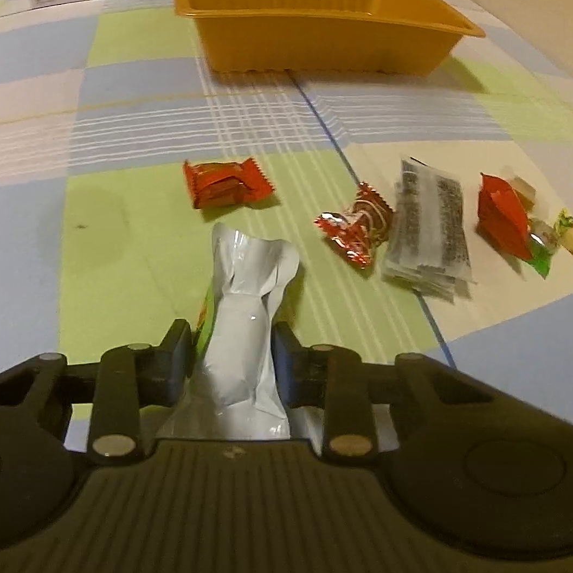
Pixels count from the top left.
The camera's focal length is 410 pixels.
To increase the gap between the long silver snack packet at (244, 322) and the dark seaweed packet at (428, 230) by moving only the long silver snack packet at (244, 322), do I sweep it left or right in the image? left
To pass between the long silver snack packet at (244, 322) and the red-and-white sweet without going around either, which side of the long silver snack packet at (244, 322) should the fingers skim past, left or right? right
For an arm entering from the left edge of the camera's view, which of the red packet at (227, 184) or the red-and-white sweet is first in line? the red packet
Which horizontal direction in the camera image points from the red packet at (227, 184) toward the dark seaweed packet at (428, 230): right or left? right
